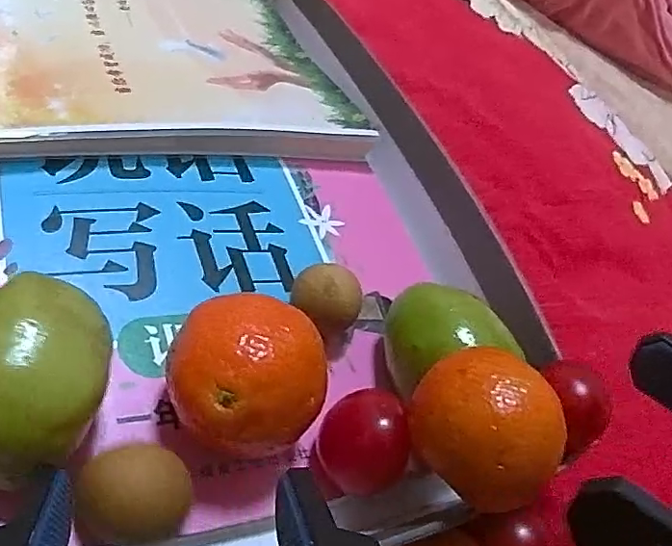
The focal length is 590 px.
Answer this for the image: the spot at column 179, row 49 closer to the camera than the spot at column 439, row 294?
no

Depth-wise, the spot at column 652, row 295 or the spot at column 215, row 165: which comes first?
The spot at column 215, row 165 is in front.

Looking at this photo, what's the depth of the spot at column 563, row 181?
Maybe 35.1 cm.

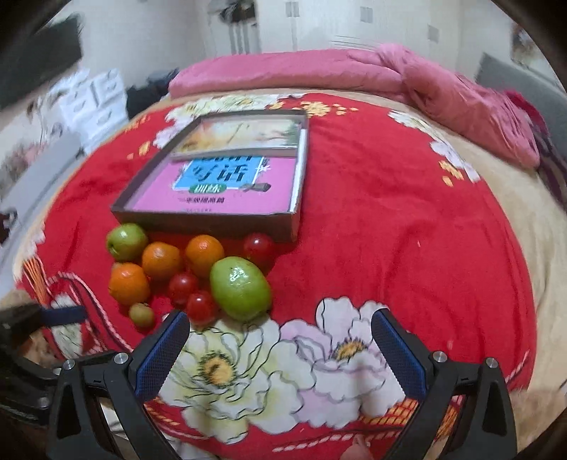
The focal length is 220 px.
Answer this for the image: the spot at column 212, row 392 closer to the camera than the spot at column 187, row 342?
yes

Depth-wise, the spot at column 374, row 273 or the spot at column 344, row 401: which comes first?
The spot at column 344, row 401 is in front.

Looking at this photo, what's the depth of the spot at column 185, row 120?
Maybe 41.6 cm.

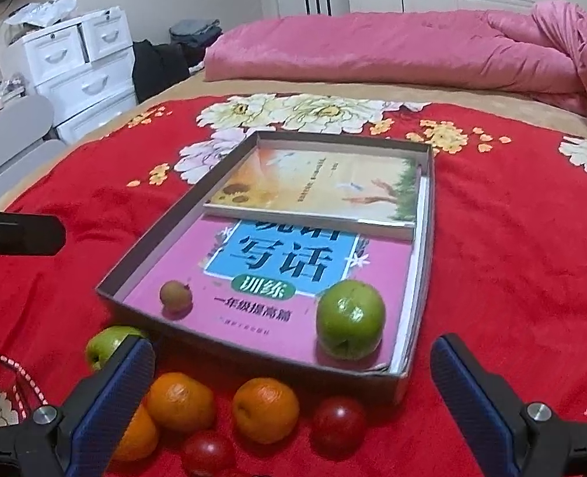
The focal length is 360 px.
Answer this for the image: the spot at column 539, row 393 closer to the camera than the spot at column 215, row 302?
yes

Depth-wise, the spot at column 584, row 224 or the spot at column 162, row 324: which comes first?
The spot at column 162, row 324 is in front.

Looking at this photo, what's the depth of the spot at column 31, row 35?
Maybe 93.5 cm.

